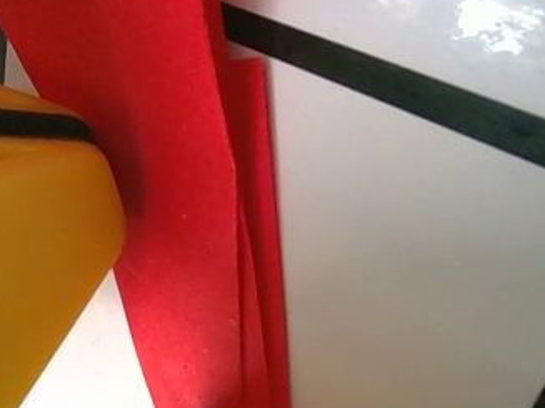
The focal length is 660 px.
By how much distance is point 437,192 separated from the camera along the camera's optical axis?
0.223 ft

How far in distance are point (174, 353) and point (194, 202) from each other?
0.080 feet

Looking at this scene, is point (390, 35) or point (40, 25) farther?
point (40, 25)

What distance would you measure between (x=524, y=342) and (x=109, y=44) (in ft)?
0.207

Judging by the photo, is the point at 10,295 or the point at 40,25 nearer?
the point at 10,295

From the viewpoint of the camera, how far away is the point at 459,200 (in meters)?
0.067

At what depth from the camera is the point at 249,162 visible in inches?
3.18

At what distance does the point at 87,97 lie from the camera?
9.6 centimetres

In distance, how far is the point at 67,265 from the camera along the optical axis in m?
0.078

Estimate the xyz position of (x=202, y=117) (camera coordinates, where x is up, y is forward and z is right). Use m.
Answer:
(0.011, 0.082, -0.009)

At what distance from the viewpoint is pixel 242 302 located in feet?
0.279

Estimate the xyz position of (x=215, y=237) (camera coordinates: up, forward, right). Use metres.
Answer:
(-0.004, 0.086, -0.007)

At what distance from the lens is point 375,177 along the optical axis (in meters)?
0.072

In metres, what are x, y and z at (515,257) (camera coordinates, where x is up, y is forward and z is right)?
(-0.005, 0.064, 0.022)

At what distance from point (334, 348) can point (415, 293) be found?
13 mm

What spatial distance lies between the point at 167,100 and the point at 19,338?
3.5 cm

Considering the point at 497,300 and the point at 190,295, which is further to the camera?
the point at 190,295

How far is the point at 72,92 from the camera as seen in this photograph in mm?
97

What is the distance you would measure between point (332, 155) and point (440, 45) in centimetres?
1.6

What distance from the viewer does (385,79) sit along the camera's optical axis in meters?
0.069
